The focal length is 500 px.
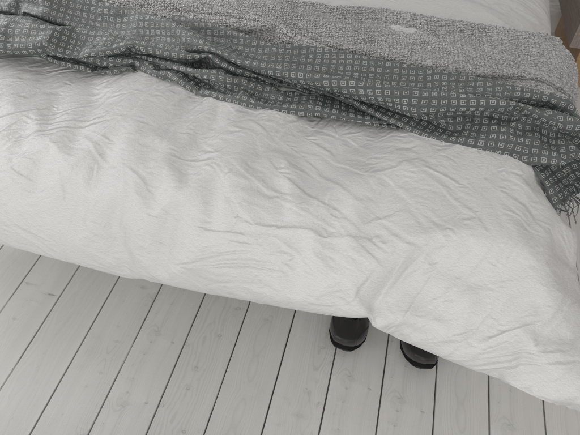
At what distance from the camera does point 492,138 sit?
3.97 feet

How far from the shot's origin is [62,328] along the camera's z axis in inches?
58.6

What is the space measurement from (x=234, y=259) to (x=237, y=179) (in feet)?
0.62

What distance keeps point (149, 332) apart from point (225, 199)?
0.57 m

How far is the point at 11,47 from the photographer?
1.42 metres

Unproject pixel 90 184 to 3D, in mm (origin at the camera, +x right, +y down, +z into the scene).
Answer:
(-478, -80, 1206)

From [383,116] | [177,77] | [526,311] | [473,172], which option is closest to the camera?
[526,311]

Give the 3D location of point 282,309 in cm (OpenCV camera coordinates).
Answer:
(-2, 28, 154)

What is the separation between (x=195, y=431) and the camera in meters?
1.30

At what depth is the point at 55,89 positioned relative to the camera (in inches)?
56.0

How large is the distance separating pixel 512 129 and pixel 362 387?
0.78m

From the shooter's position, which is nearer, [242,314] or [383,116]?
[383,116]

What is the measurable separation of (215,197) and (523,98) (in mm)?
789

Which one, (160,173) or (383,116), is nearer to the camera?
(160,173)

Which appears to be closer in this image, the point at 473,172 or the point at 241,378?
the point at 473,172

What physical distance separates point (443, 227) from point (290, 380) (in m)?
0.62

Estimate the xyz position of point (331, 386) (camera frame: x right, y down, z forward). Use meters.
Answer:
(0.11, 0.47, 1.39)

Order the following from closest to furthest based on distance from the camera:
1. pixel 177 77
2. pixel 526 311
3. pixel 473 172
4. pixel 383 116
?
pixel 526 311 → pixel 473 172 → pixel 383 116 → pixel 177 77

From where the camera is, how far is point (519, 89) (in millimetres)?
1250

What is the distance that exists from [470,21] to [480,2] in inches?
6.0

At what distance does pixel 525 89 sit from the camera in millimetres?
1245

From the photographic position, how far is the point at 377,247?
109 centimetres

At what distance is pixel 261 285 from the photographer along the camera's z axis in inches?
44.9
